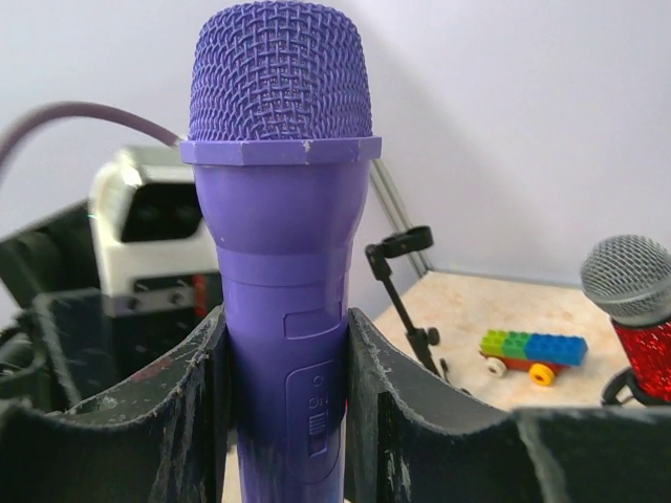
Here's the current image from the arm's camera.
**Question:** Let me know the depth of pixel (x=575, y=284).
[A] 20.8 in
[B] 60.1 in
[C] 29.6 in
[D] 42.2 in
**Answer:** C

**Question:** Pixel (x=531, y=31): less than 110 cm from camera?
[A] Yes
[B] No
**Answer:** A

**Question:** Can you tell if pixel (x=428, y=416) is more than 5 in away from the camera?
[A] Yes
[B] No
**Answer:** B

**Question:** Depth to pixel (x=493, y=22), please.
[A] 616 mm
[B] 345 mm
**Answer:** A

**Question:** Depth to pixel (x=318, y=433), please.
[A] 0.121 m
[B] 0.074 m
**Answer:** A

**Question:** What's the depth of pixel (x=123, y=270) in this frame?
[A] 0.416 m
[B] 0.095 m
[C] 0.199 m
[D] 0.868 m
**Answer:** C

